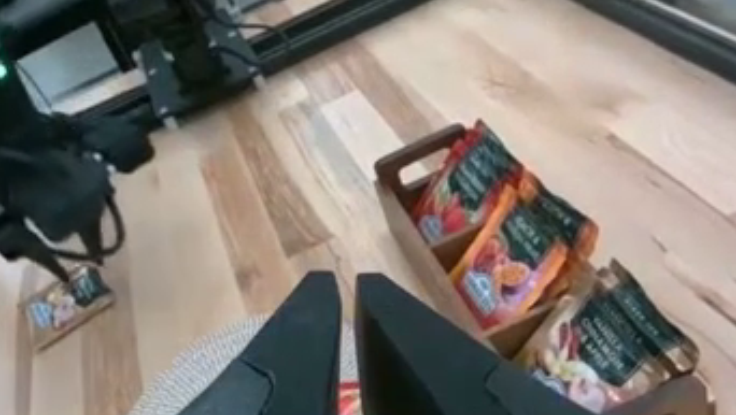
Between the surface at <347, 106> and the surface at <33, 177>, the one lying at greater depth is the surface at <347, 106>.
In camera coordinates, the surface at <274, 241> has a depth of 56.1 cm.
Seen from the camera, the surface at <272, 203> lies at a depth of 60.0 cm.
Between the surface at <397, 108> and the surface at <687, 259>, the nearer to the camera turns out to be the surface at <687, 259>.
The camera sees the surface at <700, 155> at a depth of 51.0 cm.
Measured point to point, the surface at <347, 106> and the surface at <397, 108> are 5.4 cm apart.
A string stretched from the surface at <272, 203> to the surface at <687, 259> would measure 31.5 cm.
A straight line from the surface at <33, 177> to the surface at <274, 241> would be 19.2 cm long.
